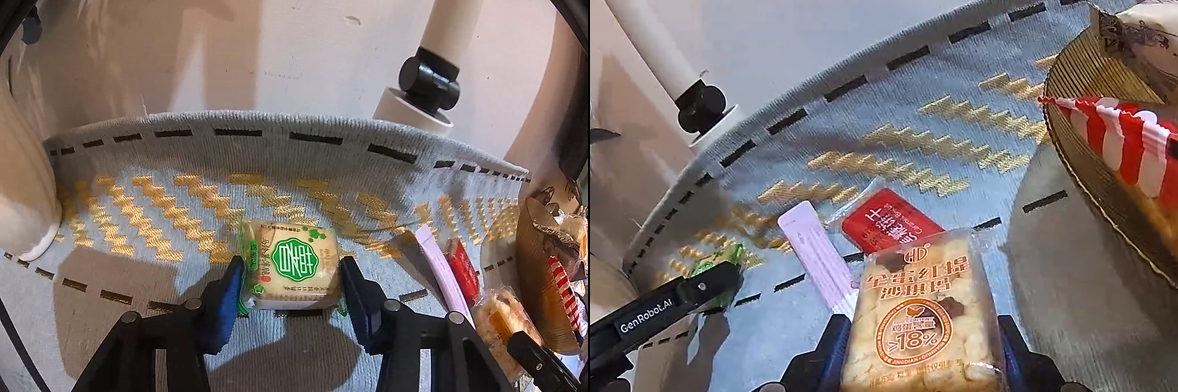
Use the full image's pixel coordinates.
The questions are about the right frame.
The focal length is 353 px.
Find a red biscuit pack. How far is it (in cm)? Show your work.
Position in the image: (890, 224)
Edge pixels: (840, 230), (915, 208)
Apparent size = sqrt((915 - 840)^2 + (230 - 208)^2) = 78 px
True size: about 4.6 cm
Depth = focal length * true size / apparent size = 353 * 4.6 / 78 = 20.8 cm
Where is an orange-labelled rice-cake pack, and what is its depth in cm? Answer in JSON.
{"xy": [922, 344], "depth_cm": 10.1}
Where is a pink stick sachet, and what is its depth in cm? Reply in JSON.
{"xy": [822, 253], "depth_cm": 19.1}
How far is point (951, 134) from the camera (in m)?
0.21
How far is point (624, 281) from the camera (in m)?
0.31
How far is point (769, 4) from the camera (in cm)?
21.1
